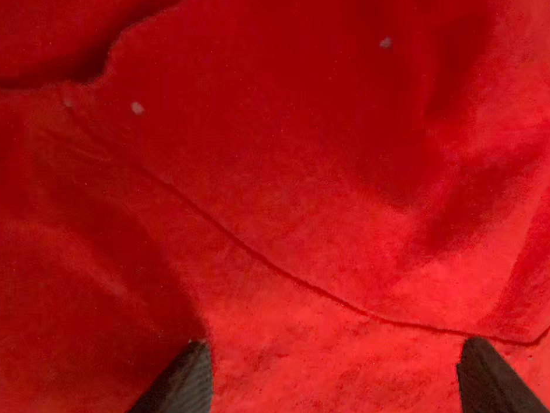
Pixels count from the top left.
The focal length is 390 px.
Seen from the camera, point (435, 378) lies at a depth of fifteen centimetres.
In this image, the depth of point (264, 100) is roughly nine centimetres.
The distance from the camera to point (143, 183) is nine centimetres.
The depth of point (431, 339) is fourteen centimetres.
The distance from the camera to point (373, 334) is thirteen centimetres.
